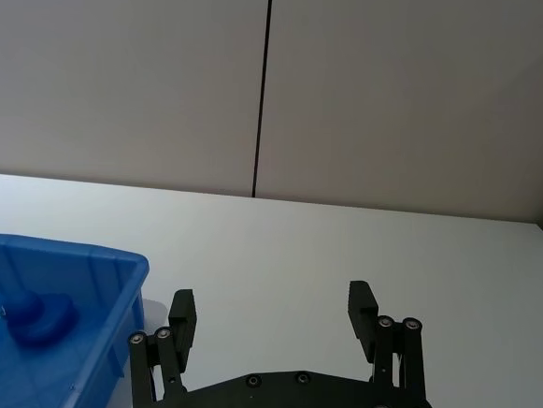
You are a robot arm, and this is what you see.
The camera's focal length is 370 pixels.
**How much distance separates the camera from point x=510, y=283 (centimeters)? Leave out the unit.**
43.1

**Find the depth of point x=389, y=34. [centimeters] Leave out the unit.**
40.3

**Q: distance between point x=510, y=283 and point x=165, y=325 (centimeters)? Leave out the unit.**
38.7

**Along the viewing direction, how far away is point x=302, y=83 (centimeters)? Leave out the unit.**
43.8

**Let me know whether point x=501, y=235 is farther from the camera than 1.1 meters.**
no

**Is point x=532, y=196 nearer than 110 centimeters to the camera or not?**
yes

